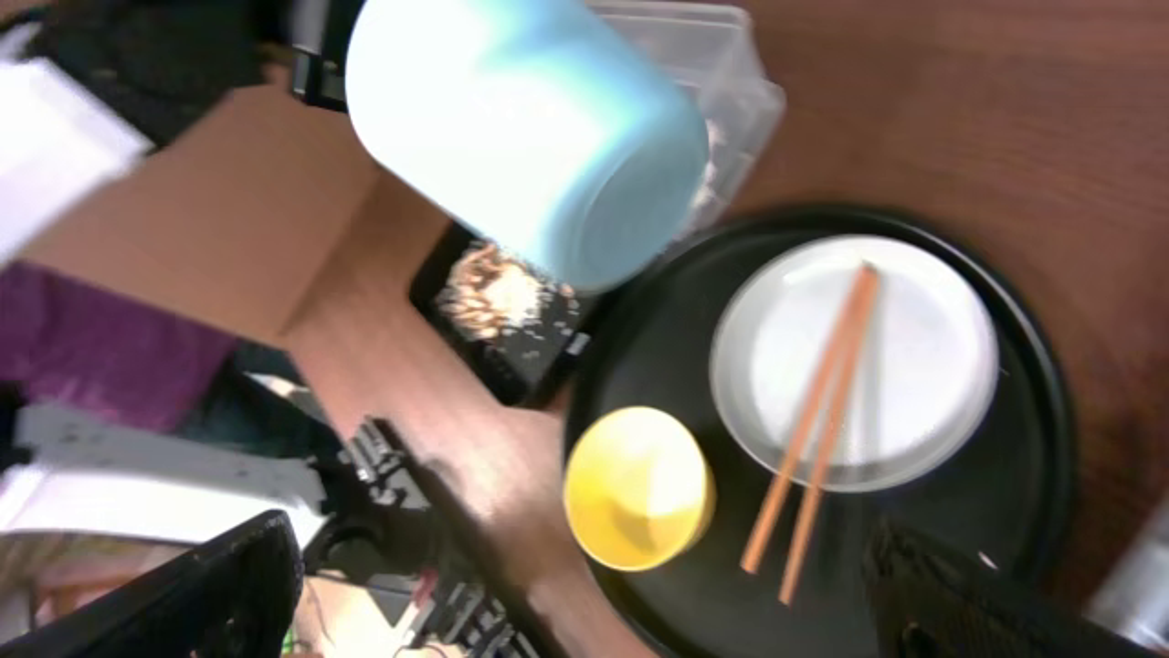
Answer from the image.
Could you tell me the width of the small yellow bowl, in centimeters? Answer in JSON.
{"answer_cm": 11.7}
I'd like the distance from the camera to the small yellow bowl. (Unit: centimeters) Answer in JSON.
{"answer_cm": 49.4}
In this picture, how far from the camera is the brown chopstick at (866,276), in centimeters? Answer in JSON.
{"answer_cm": 43.9}
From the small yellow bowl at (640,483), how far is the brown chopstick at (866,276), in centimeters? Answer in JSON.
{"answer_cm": 24.0}
